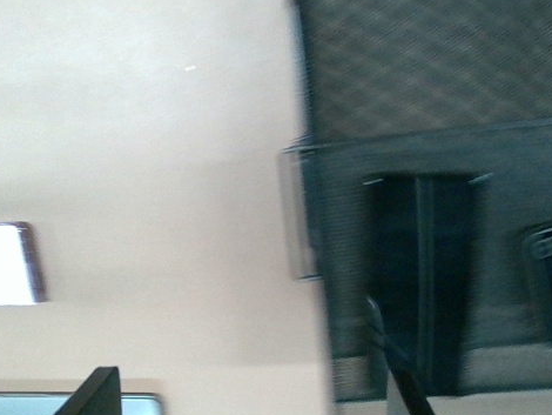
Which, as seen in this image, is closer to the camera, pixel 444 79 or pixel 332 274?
pixel 332 274

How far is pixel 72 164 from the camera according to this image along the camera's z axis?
1.467 ft

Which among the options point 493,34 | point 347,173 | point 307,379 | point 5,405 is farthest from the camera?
point 5,405

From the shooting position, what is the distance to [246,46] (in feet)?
1.34

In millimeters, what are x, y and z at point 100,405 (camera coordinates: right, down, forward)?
(-52, 58, 134)

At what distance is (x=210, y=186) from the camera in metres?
0.44

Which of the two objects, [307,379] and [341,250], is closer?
[341,250]

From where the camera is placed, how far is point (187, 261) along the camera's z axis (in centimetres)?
45.8

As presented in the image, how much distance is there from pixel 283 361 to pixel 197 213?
17.8 centimetres

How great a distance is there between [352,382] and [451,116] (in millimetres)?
243

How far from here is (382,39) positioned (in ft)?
1.29

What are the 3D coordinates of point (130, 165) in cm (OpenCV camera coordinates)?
(-13.9, -4.1, 44.2)

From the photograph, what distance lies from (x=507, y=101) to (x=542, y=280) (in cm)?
17.8

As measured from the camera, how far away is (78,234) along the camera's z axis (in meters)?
0.46

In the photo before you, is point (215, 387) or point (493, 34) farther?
point (215, 387)

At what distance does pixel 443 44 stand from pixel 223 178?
229mm

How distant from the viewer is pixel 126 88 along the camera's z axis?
0.43 m

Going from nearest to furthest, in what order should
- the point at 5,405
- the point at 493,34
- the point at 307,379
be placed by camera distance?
the point at 493,34
the point at 307,379
the point at 5,405

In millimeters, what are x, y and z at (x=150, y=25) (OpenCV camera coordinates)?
(-112, -163, 412)

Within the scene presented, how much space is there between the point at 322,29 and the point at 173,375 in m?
0.38

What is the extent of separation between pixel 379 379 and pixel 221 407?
0.776ft

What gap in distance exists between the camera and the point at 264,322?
464 millimetres

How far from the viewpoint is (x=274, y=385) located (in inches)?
18.85
